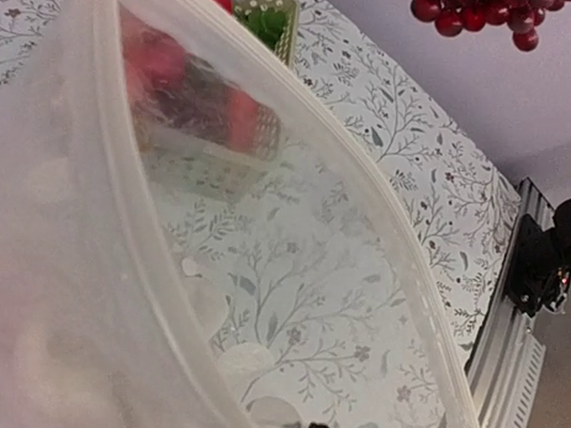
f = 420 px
In this photo, of the spot at pixel x=554, y=128 and the spot at pixel x=206, y=173, the one closer to the camera is the spot at pixel x=206, y=173.
The distance from the camera to the spot at pixel x=482, y=306 is 49 cm.
The camera sees the spot at pixel x=548, y=160 at a depth of 68 cm.
Relative to the camera, the spot at pixel x=497, y=401 sits at a depth of 43 cm.
The spot at pixel x=497, y=401 and the spot at pixel x=548, y=160 sit about 48 cm from each other.
In the real scene, the spot at pixel x=548, y=70 and the spot at pixel x=482, y=306 are separated by 42 cm, point to point.
The spot at pixel x=548, y=70 appears at a camera distance of 59 cm.
